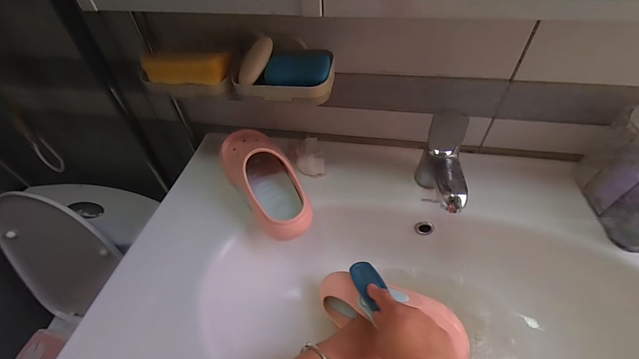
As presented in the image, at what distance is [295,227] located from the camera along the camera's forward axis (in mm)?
409

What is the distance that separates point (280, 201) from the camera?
432mm

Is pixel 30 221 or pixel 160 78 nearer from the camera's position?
pixel 160 78

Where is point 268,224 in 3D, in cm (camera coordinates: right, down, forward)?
(-6.7, 6.0, 40.0)

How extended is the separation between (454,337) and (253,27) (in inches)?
19.98

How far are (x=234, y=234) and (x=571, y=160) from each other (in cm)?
53.9

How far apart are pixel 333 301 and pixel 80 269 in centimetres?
72.9

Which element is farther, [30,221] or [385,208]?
[30,221]

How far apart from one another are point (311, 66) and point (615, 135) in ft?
1.349

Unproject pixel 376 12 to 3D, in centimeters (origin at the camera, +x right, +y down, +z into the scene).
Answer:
(5.0, -14.5, 26.2)

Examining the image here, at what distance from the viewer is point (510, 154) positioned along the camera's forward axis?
0.507 m

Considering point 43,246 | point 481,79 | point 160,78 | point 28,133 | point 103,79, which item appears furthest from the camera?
point 43,246

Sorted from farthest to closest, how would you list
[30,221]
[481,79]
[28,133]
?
[30,221], [28,133], [481,79]

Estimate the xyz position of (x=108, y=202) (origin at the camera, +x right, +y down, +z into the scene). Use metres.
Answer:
(-0.496, 0.054, 0.705)

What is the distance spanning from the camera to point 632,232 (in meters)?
0.372

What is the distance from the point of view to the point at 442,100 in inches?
17.55

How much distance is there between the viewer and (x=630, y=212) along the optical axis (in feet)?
1.220

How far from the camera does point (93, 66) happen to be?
0.474 metres

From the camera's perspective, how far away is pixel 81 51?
459 mm

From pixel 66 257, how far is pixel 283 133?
686 mm

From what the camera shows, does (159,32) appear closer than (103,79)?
Yes

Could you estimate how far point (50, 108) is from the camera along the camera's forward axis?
63.1 cm

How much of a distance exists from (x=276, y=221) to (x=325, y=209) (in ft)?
0.408
